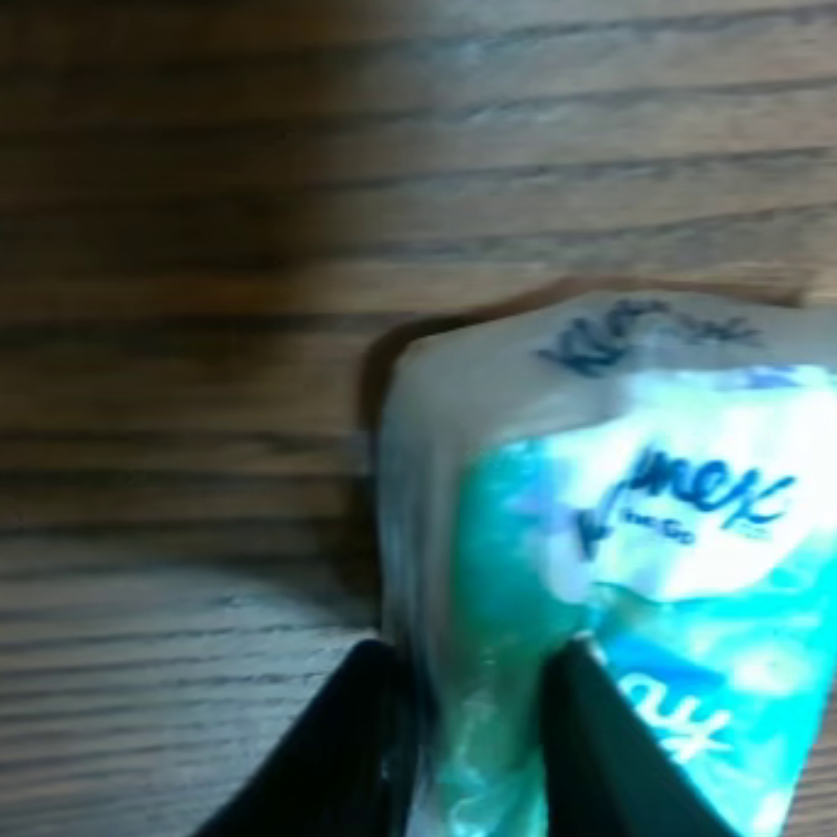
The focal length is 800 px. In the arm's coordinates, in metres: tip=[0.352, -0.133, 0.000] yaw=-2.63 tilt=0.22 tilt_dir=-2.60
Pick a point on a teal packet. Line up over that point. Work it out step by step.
Teal packet: at (642, 439)
Where the gripper would land: (454, 684)
Gap right in the picture ~ 0.015 m
Gap up in the picture ~ 0.037 m
Picture right, in the arm's axes = (cos(yaw), sin(yaw)) = (cos(-2.63), sin(-2.63)) = (-0.872, -0.490)
Picture up, in the arm's axes = (-sin(yaw), cos(yaw)) = (0.490, -0.872)
Move = gap right * picture right + gap up * picture up = 0.015 * (-0.872, -0.490) + 0.037 * (0.490, -0.872) = (0.005, -0.040) m
Goal = tip + move = (0.352, -0.133) + (0.005, -0.040) = (0.357, -0.173) m
Distance to move = sqrt(0.005**2 + (-0.040)**2) = 0.040 m
Lined up before moving (within 0.02 m)? 0.040 >= 0.02, so no
